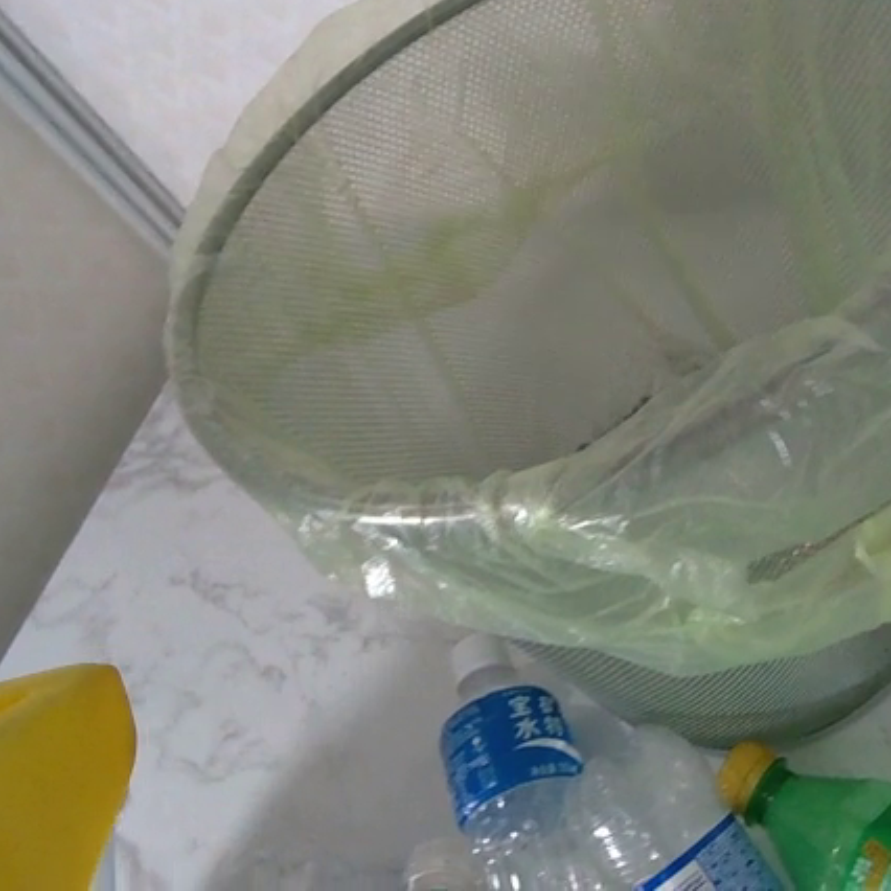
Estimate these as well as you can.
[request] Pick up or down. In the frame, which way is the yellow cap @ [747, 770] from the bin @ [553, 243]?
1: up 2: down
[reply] 2
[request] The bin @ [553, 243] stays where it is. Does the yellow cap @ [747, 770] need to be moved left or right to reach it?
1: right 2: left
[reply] 2
